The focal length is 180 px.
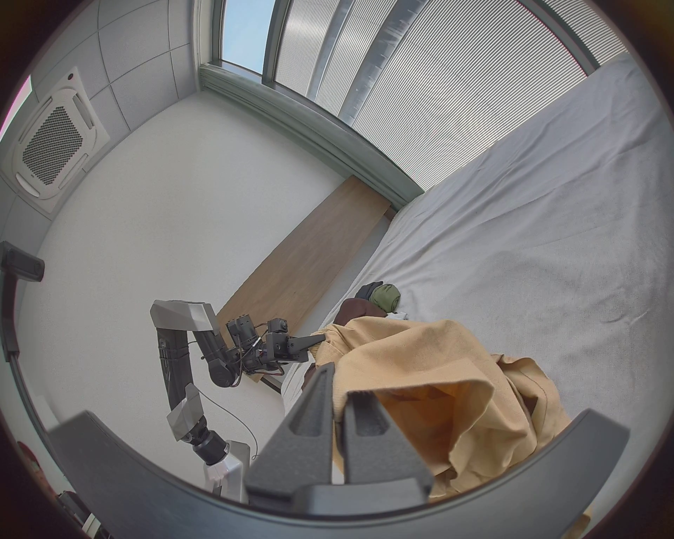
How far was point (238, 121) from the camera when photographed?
3.989 feet

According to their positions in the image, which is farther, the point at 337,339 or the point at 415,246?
the point at 415,246

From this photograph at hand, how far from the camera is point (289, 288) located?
1.00m

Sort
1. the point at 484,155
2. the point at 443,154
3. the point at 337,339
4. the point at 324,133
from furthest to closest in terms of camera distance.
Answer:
1. the point at 324,133
2. the point at 443,154
3. the point at 484,155
4. the point at 337,339

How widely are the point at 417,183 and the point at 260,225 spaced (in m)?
1.13

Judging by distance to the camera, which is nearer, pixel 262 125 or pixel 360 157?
pixel 360 157

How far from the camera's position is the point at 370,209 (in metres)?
1.29

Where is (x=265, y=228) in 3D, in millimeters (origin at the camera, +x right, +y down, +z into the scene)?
(-448, -255, 1093)

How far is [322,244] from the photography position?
1.12 meters

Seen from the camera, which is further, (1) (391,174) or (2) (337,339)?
(1) (391,174)

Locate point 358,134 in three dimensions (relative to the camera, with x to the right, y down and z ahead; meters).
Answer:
(0.163, -0.989, 1.151)

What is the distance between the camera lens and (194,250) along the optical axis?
910 mm

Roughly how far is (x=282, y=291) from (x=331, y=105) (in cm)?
137.4

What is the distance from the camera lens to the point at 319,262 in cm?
108.8

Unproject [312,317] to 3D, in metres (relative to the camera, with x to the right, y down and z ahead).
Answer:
(-0.135, 0.273, 1.008)

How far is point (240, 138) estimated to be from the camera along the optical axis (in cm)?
118.6

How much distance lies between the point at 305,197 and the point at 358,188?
16.03 inches

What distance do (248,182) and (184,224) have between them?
0.51m

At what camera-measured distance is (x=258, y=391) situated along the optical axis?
0.83m

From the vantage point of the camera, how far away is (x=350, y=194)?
1.28m

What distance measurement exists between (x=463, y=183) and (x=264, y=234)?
111.1 centimetres

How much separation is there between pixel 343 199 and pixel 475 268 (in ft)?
3.54

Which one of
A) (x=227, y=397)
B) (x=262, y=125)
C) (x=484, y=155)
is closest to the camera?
(x=484, y=155)
